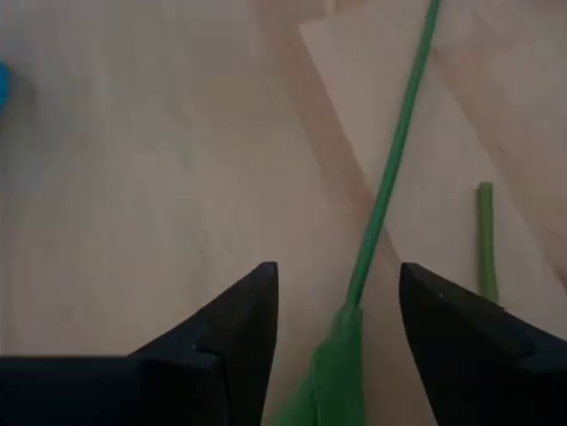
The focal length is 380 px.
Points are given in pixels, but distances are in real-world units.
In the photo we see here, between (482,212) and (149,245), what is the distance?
12.1cm

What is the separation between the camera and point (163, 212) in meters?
0.148

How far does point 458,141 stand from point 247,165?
0.081m

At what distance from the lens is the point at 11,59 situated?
187mm

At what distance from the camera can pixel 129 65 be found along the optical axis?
0.576ft

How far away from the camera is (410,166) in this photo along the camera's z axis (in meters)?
0.140

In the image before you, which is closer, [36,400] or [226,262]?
[36,400]

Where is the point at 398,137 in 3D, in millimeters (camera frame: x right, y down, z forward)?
(44, -29, 144)

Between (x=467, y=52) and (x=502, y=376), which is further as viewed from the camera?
(x=467, y=52)

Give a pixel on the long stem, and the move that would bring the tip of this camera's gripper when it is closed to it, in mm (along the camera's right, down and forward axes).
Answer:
(384, 202), offset (19, -24, 29)

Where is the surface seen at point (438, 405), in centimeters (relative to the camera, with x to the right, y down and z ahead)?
(3.4, 4.2, 8.1)

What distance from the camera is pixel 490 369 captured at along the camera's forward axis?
6.1cm

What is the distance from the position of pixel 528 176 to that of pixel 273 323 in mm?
107

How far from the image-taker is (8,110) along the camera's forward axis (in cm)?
17.6

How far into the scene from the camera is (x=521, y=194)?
0.131m

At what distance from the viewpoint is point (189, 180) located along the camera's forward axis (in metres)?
0.152

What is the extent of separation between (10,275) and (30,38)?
0.378ft
